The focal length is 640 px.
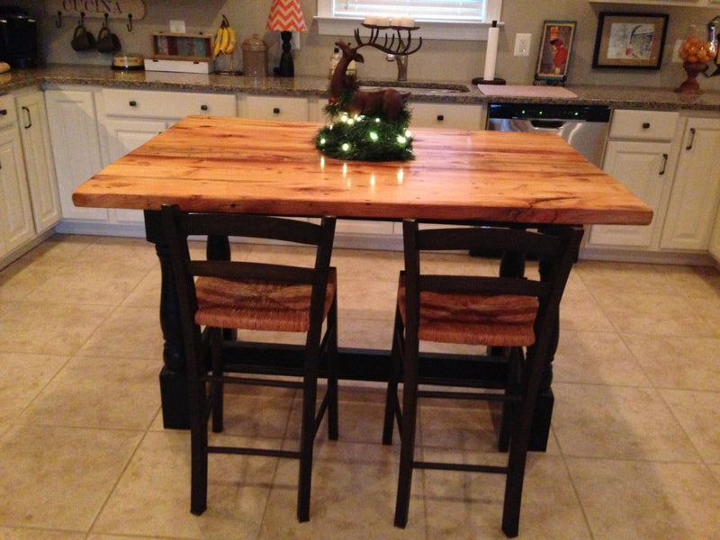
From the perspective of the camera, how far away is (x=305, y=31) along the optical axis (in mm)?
3824

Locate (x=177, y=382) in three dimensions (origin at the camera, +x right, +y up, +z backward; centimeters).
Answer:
(-60, -37, -211)

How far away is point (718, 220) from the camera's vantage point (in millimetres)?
3570

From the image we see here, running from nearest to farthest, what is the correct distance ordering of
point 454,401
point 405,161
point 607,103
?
point 405,161 < point 454,401 < point 607,103

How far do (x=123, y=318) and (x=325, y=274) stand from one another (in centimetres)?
169

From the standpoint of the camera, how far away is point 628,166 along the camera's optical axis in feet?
11.6

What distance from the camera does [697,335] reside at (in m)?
2.99

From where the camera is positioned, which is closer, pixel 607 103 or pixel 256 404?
pixel 256 404

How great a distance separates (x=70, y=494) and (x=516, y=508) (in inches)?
50.5

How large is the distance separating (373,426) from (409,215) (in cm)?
92

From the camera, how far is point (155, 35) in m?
3.83

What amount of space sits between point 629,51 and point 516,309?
9.30 feet

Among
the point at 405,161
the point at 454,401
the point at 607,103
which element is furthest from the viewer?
the point at 607,103

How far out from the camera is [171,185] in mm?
1714

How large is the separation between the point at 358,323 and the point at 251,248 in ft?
3.59

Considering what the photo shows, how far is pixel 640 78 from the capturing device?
13.0 feet

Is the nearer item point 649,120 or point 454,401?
point 454,401

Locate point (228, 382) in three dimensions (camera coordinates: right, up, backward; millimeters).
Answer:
(-359, -305, -1757)

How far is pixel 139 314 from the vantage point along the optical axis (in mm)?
2967

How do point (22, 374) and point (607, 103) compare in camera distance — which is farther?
point (607, 103)

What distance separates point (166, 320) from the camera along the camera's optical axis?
203 cm

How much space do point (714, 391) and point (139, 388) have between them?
2225 mm

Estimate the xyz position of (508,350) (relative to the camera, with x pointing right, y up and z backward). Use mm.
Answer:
(525, -286, -2285)
